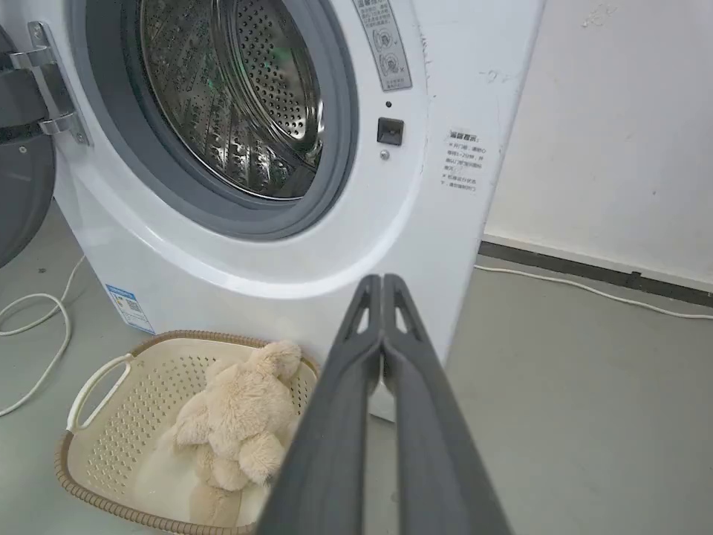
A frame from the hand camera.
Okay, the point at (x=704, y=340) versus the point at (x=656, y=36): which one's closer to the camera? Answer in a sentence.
Checking the point at (x=704, y=340) against the point at (x=656, y=36), the one with less depth is the point at (x=656, y=36).
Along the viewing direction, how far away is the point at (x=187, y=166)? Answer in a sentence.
The point at (x=187, y=166) has a depth from the camera of 0.521 meters.
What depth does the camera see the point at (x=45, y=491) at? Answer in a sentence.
The picture puts the point at (x=45, y=491) at a depth of 0.528 meters.
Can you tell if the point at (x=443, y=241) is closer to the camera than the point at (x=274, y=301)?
Yep
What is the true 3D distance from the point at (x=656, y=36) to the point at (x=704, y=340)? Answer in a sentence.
The point at (x=656, y=36) and the point at (x=704, y=340) sit about 0.620 meters from each other.
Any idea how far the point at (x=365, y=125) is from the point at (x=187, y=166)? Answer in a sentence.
The estimated distance from the point at (x=187, y=166) to the point at (x=365, y=125) is 0.317 meters.
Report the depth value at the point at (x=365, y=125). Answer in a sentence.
The distance from the camera to the point at (x=365, y=125) comes out to 0.323 meters.
